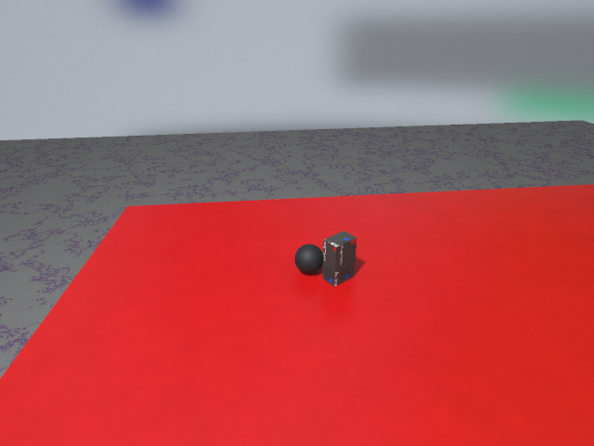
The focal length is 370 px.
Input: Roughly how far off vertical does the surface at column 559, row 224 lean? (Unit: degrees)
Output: 90 degrees
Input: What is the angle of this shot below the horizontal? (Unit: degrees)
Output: 28 degrees
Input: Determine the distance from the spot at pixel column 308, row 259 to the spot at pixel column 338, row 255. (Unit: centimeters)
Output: 6 centimeters
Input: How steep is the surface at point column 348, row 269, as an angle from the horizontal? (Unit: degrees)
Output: 90 degrees
